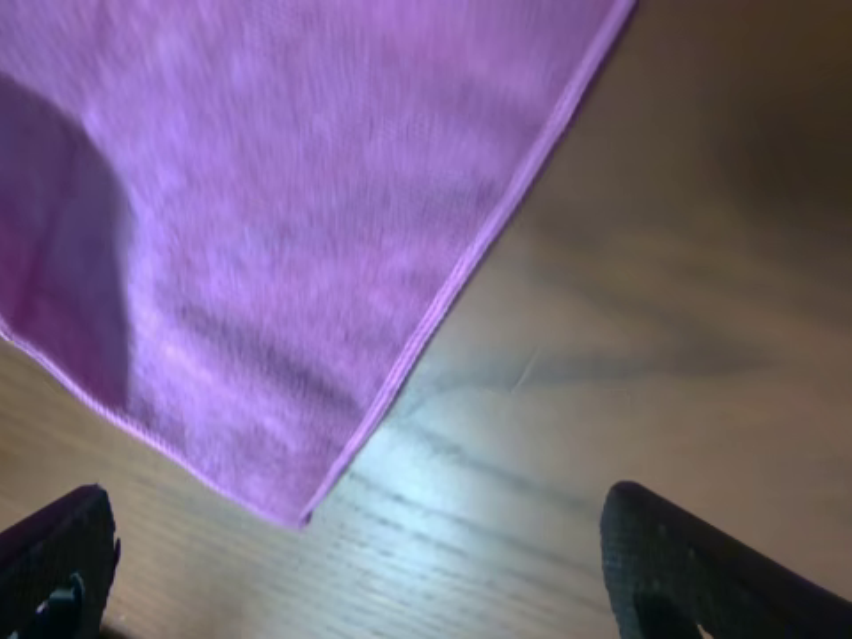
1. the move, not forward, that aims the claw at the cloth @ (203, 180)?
left by 53 mm and up by 30 mm
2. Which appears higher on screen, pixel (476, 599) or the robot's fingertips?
the robot's fingertips
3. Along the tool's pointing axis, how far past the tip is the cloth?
approx. 135 mm
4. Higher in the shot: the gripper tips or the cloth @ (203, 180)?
the cloth @ (203, 180)
